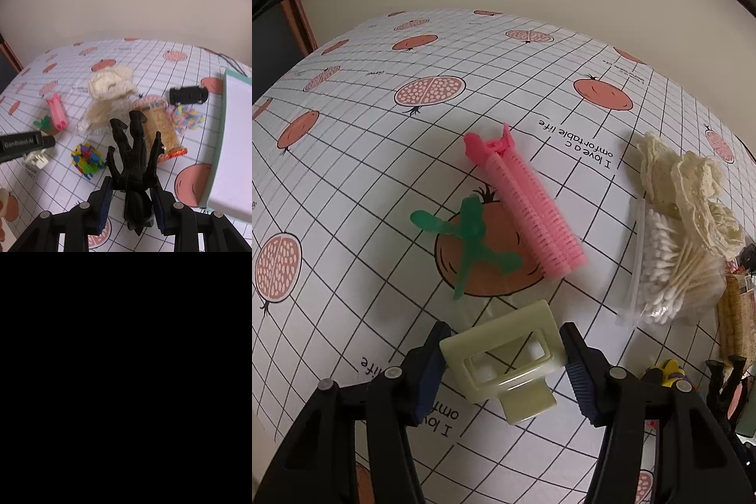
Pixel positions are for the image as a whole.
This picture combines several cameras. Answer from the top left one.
Does the snack packet at 160,126 appear closer to the camera than the black toy car at 189,95 in this picture? Yes or no?
Answer:
yes
The snack packet at 160,126 and the pastel scrunchie at 186,117: distance?
Answer:
about 1.6 inches
how far away is the pastel scrunchie at 186,117 from the camera in this shot
Answer:
about 7.0 inches
Is distance camera to the shallow mint-green tray at 224,112 smaller than 4 inches? Yes or no?
Answer:
no
Is the point at 123,146 nearer the camera than the point at 68,95 is? Yes or no?
Answer:
yes
